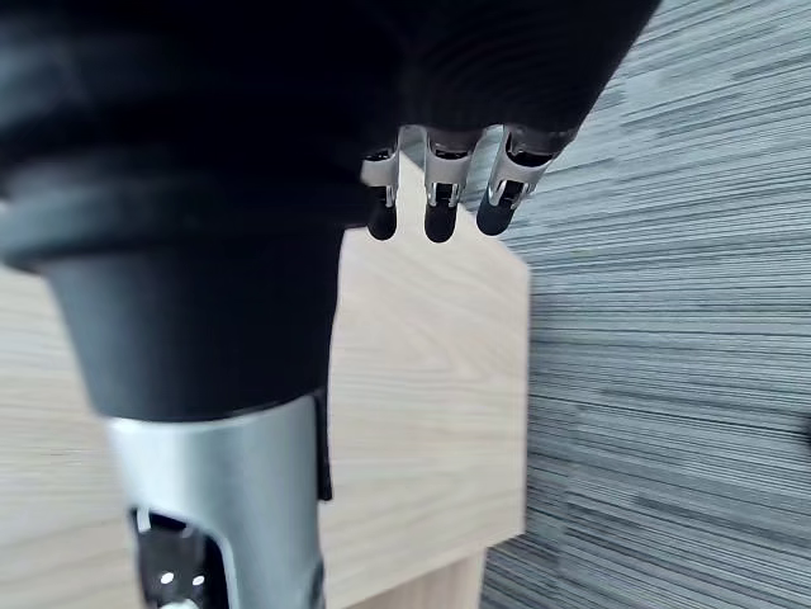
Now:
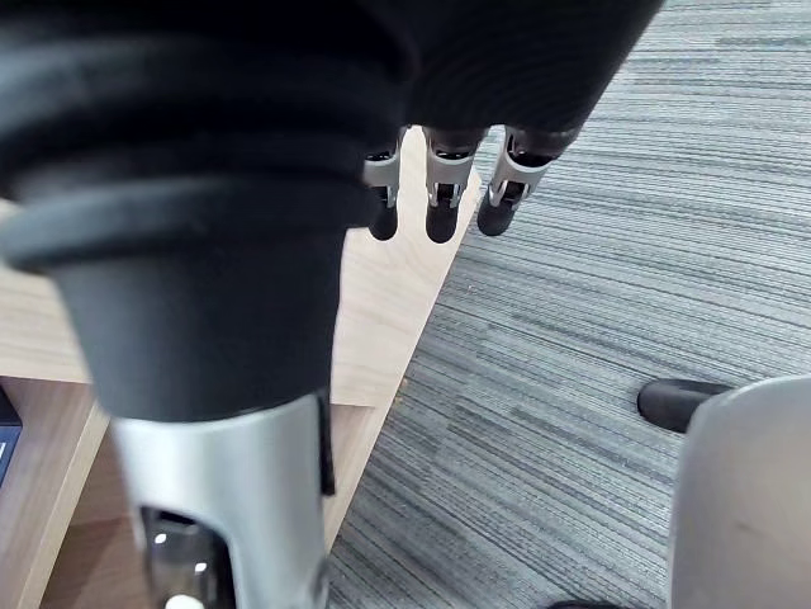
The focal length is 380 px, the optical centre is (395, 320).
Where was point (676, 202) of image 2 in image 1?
[749, 239]
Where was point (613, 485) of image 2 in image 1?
[787, 571]
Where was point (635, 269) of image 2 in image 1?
[728, 317]
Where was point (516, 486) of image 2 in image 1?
[666, 591]
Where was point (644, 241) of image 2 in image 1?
[728, 286]
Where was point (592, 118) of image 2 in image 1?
[625, 176]
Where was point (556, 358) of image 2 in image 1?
[669, 430]
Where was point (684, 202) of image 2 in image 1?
[760, 237]
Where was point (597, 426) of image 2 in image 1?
[744, 505]
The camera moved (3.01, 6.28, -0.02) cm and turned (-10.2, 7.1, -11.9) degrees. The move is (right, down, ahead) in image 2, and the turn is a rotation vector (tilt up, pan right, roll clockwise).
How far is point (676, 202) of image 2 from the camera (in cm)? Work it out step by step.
In image 1: (749, 239)
Lens distortion: small
Without the rotation = (749, 239) rotated by (10.2, -7.1, 11.9) degrees = (695, 245)
Parallax in y = 245 - 202 = 43 px
Pixels from centre = 245 - 320 = -75 px
Depth = (focal length · move down - pixels from centre · move ahead) / parallax = (380 · 6.28 - (-75) · (-0.02)) / 43 = (2386.4 - 1.5) / 43 = 2384.9 / 43 = 55.5 cm
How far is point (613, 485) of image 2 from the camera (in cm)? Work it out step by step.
In image 1: (787, 571)
Lens distortion: too large to triangulate
Depth by eye ≈ 51.1 cm
